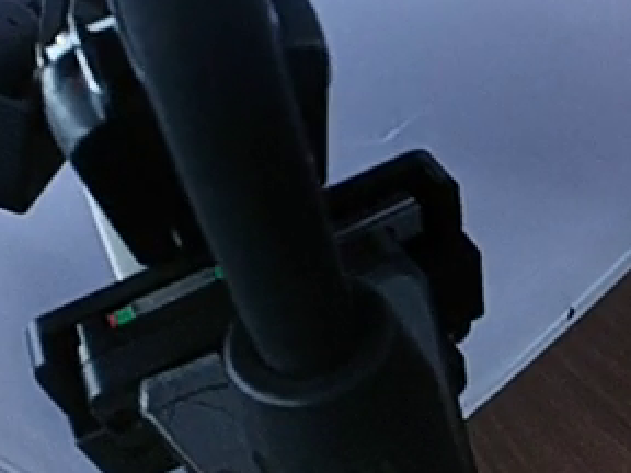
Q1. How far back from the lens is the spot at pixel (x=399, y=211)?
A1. 16.1cm

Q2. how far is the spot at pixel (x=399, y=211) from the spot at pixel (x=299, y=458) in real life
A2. 9.2cm

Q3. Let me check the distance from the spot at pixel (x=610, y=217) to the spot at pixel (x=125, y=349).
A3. 58.5cm

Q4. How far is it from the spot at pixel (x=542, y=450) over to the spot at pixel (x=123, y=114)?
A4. 50.7cm

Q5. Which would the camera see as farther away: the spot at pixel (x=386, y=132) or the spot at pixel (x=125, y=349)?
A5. the spot at pixel (x=386, y=132)

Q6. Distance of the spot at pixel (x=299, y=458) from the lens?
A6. 7.6cm

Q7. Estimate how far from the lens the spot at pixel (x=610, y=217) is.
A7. 64.2cm

